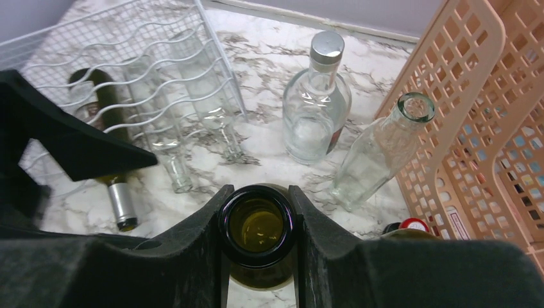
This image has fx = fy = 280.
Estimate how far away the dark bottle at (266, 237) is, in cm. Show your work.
Physical size ≈ 2.8 cm
Edge pixels: (221, 237), (294, 237)
Size in pixels = 294 - 221 = 73 px
Depth = focal length · physical size / size in pixels = 280 · 2.8 / 73 = 10.7 cm
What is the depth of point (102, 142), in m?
0.23
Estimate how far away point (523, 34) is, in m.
0.29
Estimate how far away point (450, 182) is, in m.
0.45
